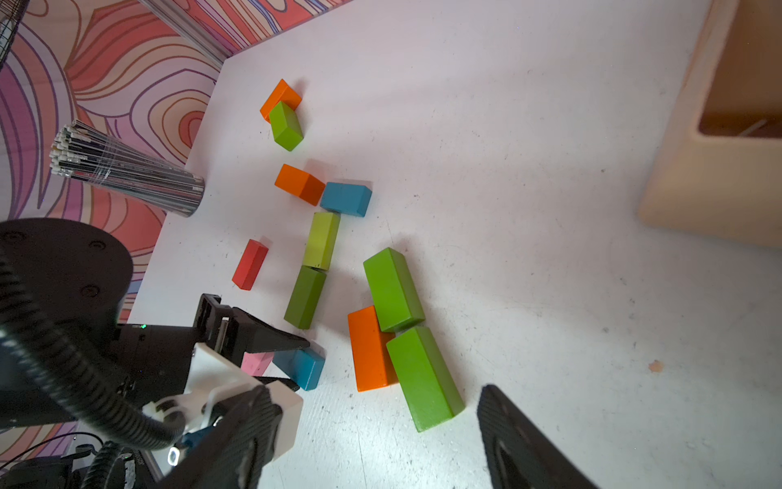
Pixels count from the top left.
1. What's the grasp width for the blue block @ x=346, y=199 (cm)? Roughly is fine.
3
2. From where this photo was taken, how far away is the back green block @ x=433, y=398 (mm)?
190
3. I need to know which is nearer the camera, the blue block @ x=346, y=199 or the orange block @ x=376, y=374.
orange block
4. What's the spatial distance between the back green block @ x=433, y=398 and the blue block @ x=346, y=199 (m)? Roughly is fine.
0.20
